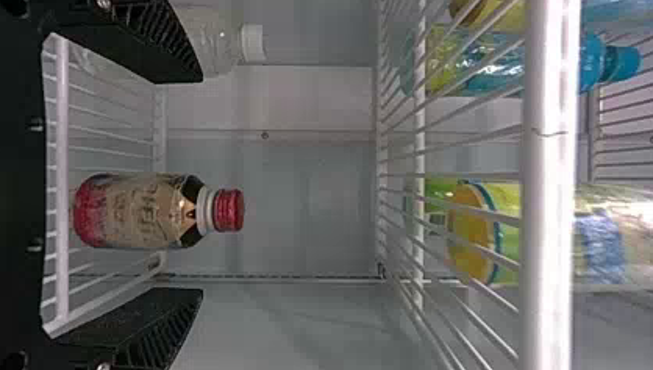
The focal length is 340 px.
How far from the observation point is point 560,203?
10.3 cm

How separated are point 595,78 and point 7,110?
0.377m

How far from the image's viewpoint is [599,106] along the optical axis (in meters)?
0.431

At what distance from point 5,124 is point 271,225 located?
0.395m

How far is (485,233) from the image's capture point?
0.539 feet

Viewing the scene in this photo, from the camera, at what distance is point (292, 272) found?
45.9 cm

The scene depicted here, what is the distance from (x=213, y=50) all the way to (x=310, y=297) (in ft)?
0.847

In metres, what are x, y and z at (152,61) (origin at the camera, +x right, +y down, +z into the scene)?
(-0.081, -0.057, 0.157)

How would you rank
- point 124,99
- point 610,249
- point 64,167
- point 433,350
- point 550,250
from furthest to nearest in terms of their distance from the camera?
point 124,99
point 64,167
point 433,350
point 610,249
point 550,250

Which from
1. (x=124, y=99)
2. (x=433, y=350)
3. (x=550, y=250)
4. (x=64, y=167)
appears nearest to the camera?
(x=550, y=250)

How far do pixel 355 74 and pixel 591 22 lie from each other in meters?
0.290

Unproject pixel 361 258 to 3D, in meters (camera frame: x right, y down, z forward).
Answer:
(0.047, 0.098, 0.455)

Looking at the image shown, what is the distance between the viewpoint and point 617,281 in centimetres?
16.1

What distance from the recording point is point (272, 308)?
0.334 m

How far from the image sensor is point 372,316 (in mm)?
314

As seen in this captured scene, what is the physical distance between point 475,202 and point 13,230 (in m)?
0.171

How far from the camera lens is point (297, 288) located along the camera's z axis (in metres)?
0.394

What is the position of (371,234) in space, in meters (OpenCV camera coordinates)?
(0.060, 0.067, 0.456)

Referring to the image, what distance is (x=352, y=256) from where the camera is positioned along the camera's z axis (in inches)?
17.94

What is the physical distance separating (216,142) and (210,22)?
0.646ft

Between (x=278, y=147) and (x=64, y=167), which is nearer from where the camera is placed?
(x=64, y=167)

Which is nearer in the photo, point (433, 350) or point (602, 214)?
point (602, 214)

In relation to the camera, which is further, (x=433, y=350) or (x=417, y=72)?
(x=417, y=72)
